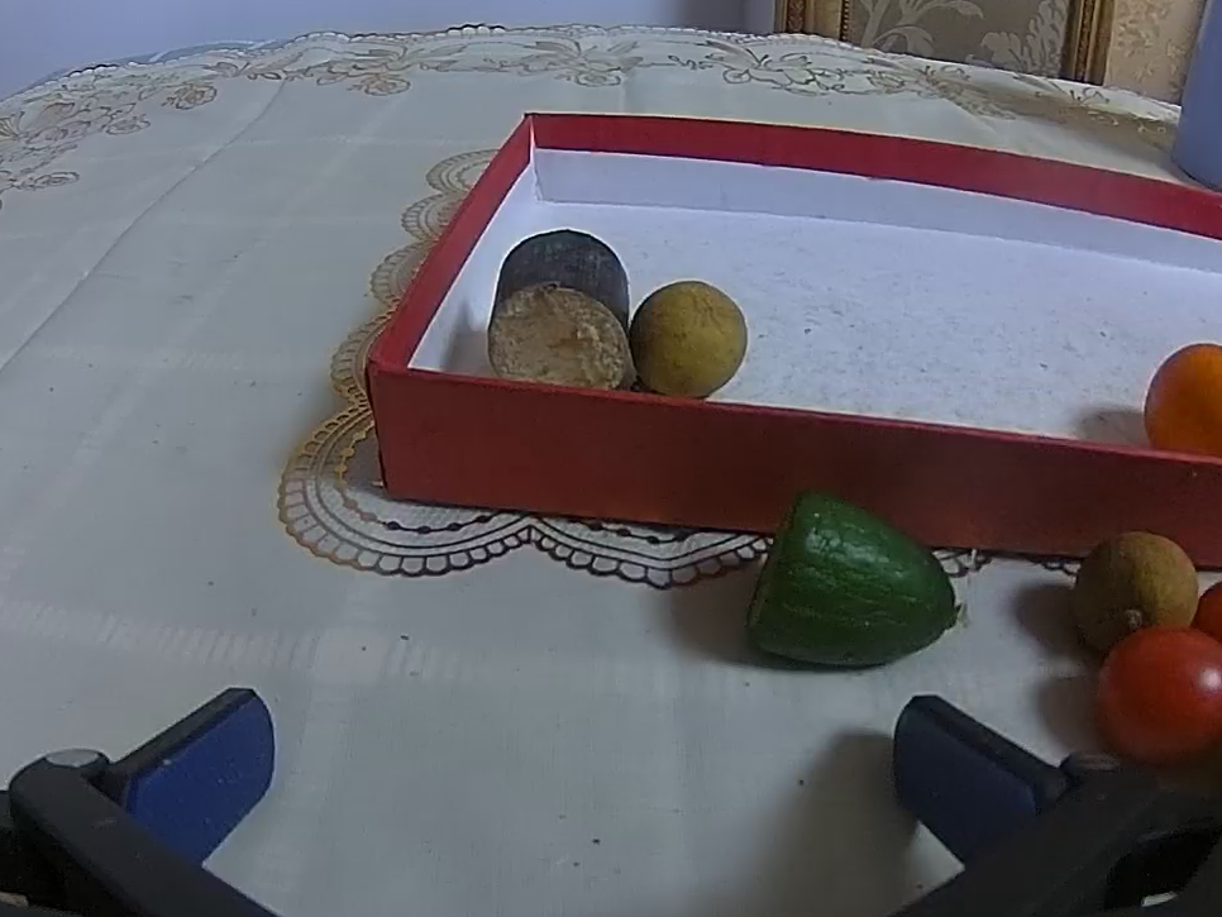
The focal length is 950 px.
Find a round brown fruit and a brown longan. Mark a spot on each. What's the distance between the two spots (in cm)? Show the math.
Round brown fruit: pixel (688, 339), depth ≈ 22.0 cm
Brown longan: pixel (1134, 590), depth ≈ 15.6 cm
Offset in the image plane ≈ 9.5 cm
Depth offset = 22.0 - 15.6 = 6.4 cm
Distance = √(offset in the image plane² + depth offset²) = √(9.5² + 6.4²) = 11.5 cm
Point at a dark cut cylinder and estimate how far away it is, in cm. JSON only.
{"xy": [562, 305], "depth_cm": 21.2}
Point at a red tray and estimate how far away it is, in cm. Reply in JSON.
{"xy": [991, 490], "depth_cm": 17.6}
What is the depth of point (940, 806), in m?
0.119
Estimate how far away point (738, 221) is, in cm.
32.4
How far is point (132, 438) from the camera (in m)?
0.224
